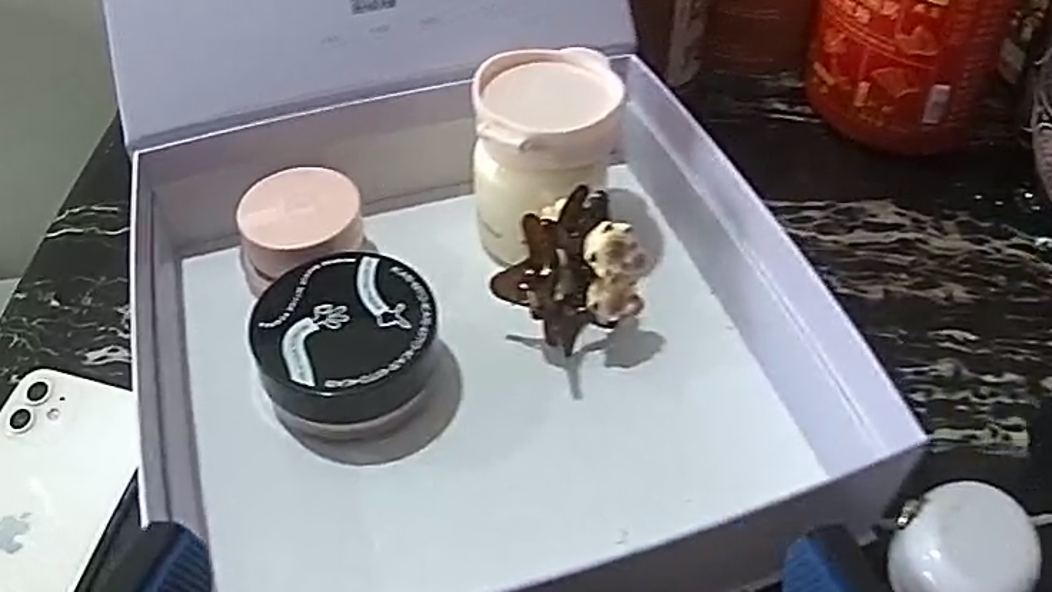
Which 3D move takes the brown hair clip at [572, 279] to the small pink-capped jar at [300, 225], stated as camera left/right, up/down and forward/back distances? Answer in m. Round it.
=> left 0.10; up 0.02; forward 0.02
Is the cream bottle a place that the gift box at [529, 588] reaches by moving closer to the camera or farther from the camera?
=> farther
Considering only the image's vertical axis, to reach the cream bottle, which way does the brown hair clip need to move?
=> up
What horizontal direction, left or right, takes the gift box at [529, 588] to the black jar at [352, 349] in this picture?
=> left
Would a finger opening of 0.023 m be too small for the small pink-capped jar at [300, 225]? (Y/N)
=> Y.
